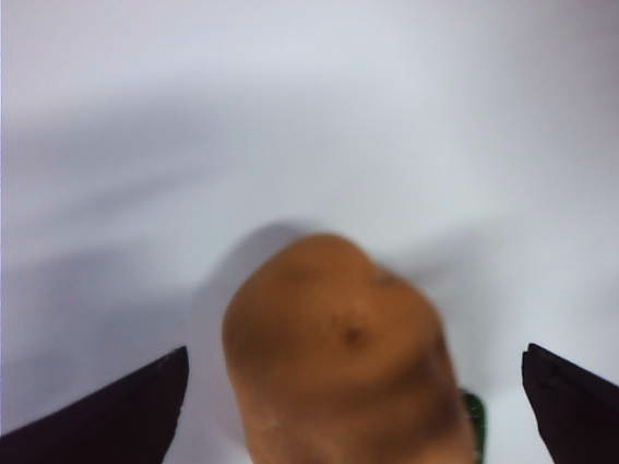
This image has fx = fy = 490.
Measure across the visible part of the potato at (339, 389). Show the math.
True span ≈ 6.5 cm
Edges: (241, 420), (449, 356)
Span in the image = sqrt((449 - 241)^2 + (420 - 356)^2) = 218 px
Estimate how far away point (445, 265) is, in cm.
20.7
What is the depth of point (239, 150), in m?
0.196
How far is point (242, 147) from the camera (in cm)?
19.6
